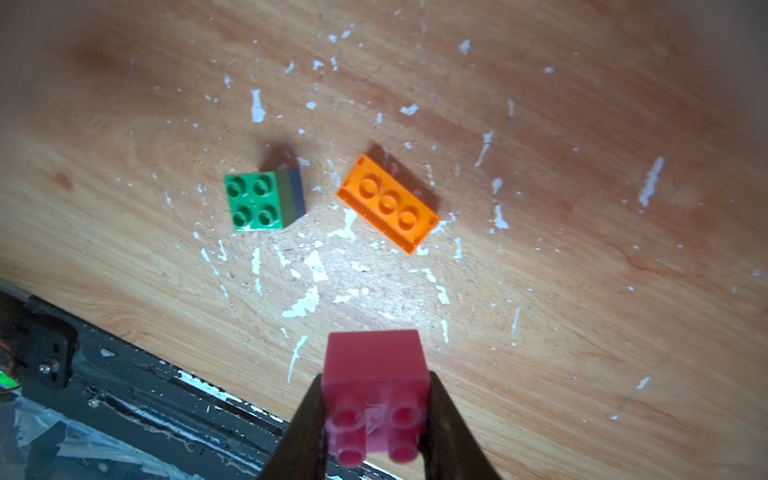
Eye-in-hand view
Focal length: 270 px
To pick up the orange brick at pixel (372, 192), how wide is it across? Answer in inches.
1.2 inches
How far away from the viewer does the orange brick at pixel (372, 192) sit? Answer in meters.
0.179 meters
